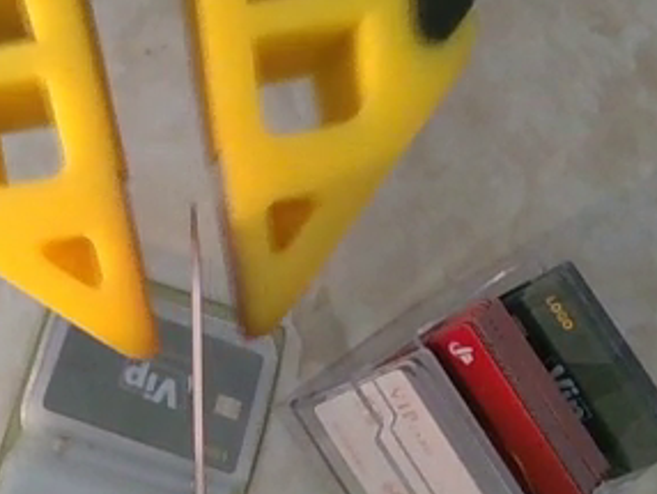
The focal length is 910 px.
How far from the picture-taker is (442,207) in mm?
472

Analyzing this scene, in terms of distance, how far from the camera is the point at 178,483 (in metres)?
0.371

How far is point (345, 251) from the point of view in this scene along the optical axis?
442 millimetres

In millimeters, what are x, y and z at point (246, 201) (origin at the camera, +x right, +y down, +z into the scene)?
(-8, -4, 88)

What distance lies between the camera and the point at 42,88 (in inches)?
3.21

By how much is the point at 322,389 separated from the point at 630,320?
19.5cm

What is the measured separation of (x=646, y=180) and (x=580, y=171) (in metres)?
0.044

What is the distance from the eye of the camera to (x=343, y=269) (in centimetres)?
43.9

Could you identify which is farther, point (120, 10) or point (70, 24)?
point (120, 10)

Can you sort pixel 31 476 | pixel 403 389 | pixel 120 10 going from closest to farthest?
pixel 31 476 → pixel 403 389 → pixel 120 10

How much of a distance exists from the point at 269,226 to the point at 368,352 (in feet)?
1.089

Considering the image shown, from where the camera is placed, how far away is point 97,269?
0.090 metres

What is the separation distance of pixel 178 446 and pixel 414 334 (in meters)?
0.111

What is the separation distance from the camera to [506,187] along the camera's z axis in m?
0.492

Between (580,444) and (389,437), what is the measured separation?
7.6cm

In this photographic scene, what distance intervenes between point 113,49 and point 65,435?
181 mm

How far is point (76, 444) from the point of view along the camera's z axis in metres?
0.357

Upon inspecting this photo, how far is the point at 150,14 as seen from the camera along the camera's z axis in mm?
431

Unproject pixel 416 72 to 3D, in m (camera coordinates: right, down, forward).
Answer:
(0.008, -0.017, 0.088)

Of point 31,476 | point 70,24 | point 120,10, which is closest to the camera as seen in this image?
point 70,24

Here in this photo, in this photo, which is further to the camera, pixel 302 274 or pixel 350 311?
pixel 350 311

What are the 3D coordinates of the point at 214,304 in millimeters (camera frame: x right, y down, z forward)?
(-51, 26, 402)

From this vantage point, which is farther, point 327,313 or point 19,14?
point 327,313
